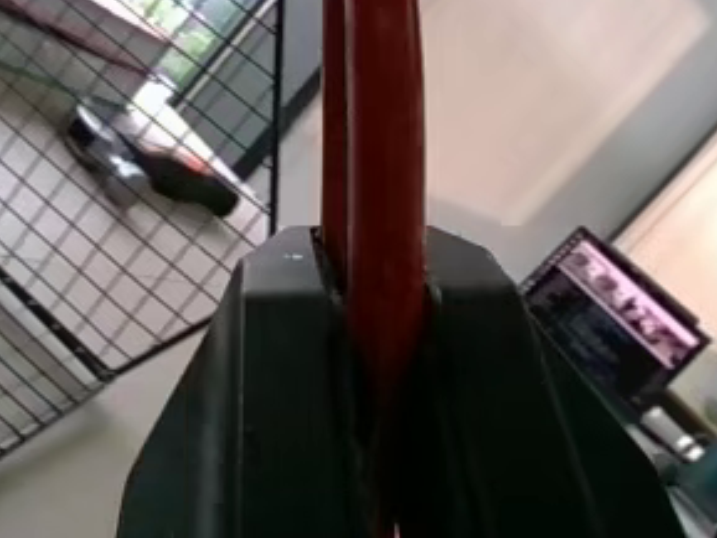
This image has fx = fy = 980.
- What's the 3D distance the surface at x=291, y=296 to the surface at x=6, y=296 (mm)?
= 304
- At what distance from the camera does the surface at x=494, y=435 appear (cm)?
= 6.7
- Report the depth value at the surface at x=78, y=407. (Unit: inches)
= 12.8
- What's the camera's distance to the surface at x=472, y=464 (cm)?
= 6.6
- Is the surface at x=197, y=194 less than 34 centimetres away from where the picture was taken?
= No.
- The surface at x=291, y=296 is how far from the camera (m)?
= 0.075
